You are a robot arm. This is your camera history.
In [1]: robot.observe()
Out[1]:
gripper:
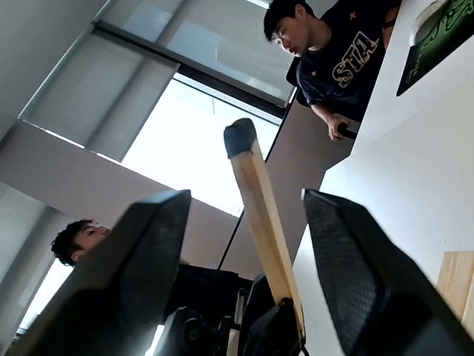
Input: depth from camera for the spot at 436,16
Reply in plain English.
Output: The z-distance from the camera to the spot at 436,16 is 531 mm.
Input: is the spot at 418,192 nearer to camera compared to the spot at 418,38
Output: Yes
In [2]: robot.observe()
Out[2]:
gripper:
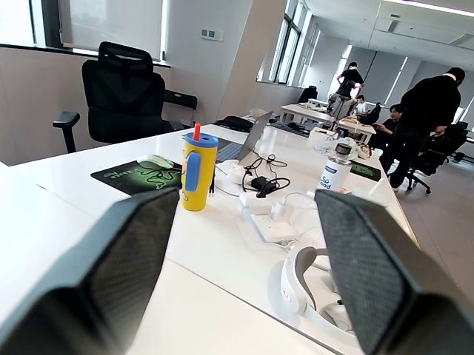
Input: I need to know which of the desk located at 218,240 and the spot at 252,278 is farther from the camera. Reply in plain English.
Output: Between the desk located at 218,240 and the spot at 252,278, the greater distance from the camera belongs to the desk located at 218,240.
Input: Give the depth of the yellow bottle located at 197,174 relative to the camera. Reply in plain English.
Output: In this image, the depth of the yellow bottle located at 197,174 is roughly 562 mm.
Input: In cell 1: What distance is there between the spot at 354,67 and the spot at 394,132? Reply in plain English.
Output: The direct distance between the spot at 354,67 and the spot at 394,132 works out to 650 mm.
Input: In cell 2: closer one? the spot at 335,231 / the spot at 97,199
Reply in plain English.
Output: In the depth comparison of the spot at 335,231 and the spot at 97,199, the closer one is the spot at 335,231.
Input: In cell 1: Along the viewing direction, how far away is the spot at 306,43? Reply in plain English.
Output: The distance between the camera and the spot at 306,43 comes out to 992 mm.
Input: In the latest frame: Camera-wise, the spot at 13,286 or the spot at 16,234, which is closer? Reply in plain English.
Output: Comparing how far the spot at 13,286 and the spot at 16,234 are from the camera, the nearer is the spot at 13,286.
